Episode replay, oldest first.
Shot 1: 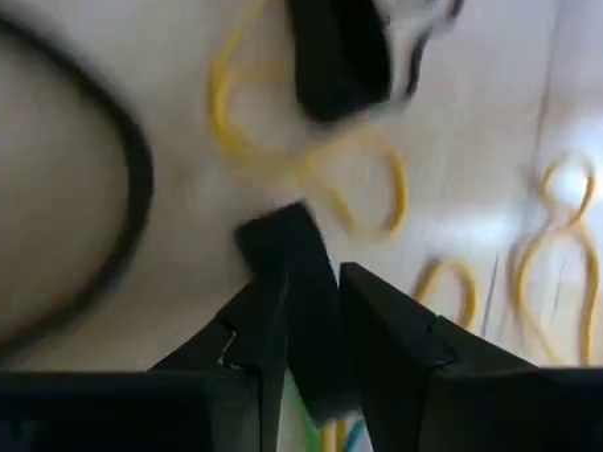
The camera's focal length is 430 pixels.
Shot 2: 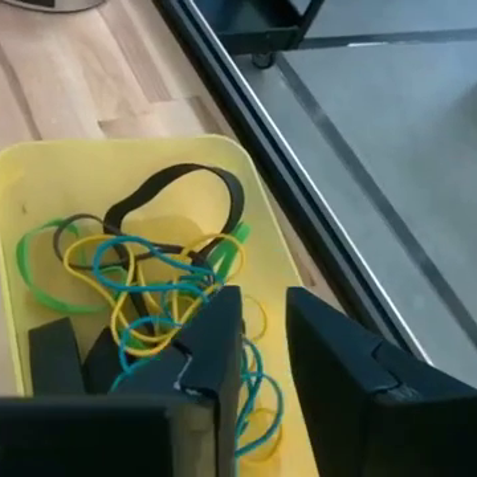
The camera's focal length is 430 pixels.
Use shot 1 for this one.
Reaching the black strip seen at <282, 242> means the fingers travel 10 millimetres to the left, 10 millimetres up and 4 millimetres forward.
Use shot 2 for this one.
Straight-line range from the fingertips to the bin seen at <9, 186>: 142 millimetres.
